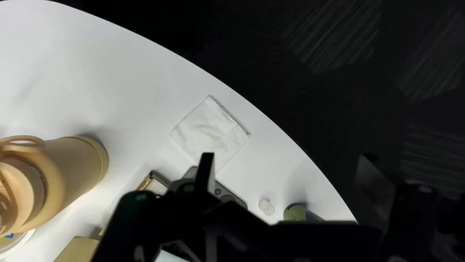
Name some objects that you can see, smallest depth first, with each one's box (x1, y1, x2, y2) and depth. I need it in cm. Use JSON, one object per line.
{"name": "beige thermos bottle", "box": [0, 136, 109, 237], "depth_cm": 24.8}
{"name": "white round container", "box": [0, 229, 36, 259], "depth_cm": 39.2}
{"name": "folded white cloth", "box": [170, 96, 248, 173], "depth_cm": 49.5}
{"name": "small white cap", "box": [258, 199, 275, 216], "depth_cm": 52.5}

